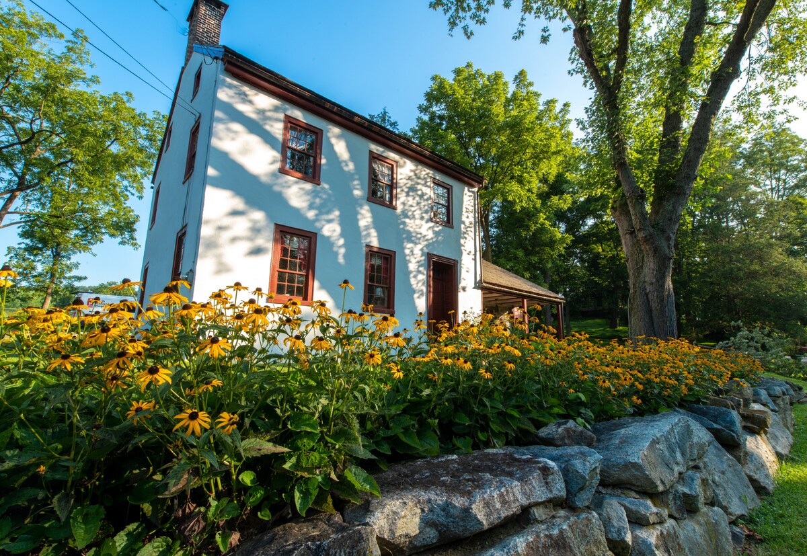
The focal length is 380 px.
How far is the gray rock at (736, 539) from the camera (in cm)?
314.6
